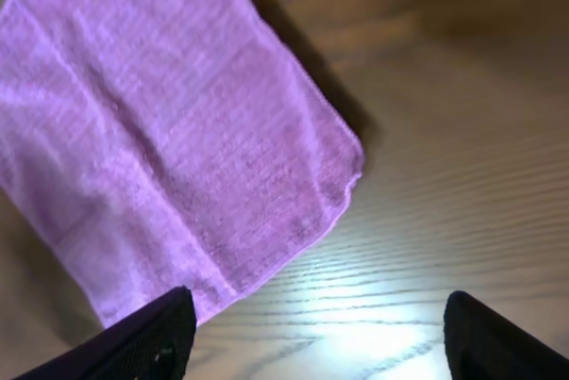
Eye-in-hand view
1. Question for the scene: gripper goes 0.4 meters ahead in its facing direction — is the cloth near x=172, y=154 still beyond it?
no
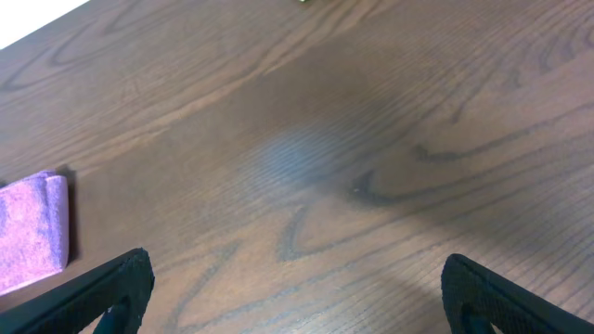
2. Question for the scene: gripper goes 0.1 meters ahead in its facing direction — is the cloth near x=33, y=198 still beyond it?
yes
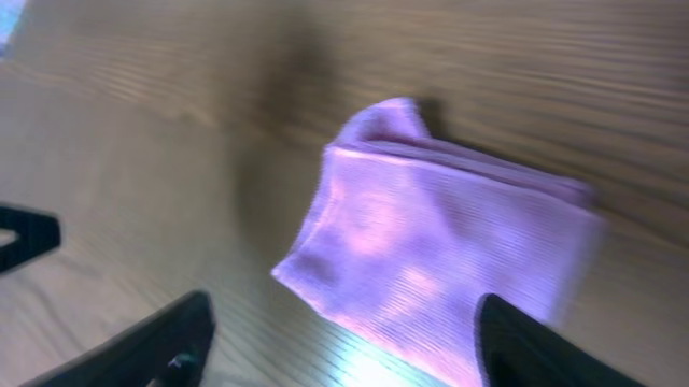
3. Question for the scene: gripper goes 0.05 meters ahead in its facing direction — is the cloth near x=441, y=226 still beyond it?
yes
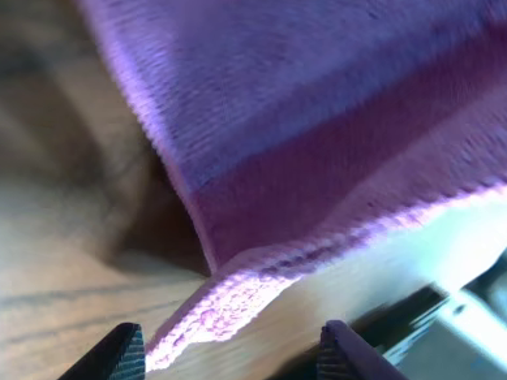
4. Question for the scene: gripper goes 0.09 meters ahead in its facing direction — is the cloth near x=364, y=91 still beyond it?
no
